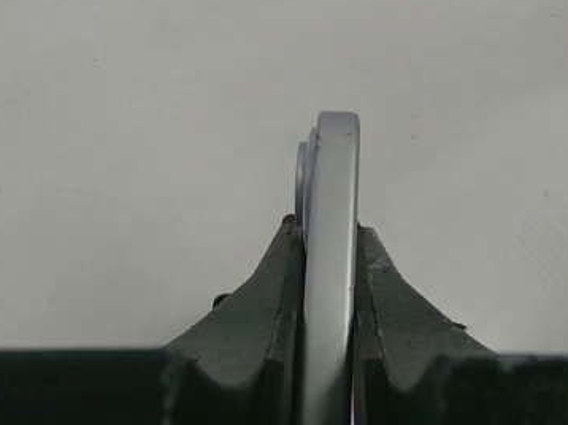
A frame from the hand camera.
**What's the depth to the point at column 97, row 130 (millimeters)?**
~425 mm.

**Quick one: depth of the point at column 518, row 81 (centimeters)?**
~45.9 cm.

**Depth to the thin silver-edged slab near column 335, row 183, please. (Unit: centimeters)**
~11.2 cm.

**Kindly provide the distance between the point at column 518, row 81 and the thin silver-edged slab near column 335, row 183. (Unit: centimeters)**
~39.8 cm.

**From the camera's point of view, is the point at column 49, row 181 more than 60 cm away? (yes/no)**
No.

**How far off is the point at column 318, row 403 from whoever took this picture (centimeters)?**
~9.5 cm.

